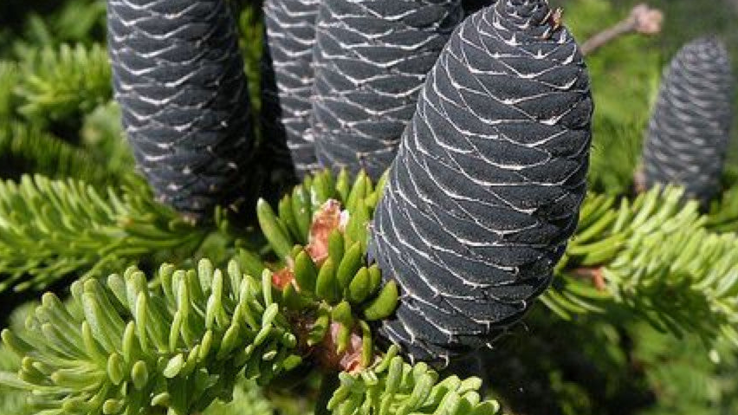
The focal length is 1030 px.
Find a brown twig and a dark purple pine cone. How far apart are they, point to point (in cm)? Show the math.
Brown twig: at (627, 26), depth ≈ 30.3 cm
Dark purple pine cone: at (484, 179), depth ≈ 17.3 cm
Gap across the image ≈ 7.1 cm
Depth gap = 30.3 - 17.3 = 13.0 cm
Total distance = √(gap across the image² + depth gap²) = √(7.1² + 13.0²) = 14.8 cm
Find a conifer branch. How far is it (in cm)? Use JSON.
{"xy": [46, 233], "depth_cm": 22.8}
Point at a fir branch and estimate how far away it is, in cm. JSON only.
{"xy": [144, 352], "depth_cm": 16.0}
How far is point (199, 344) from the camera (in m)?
0.164
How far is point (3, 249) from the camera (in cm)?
22.5
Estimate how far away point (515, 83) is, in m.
0.169
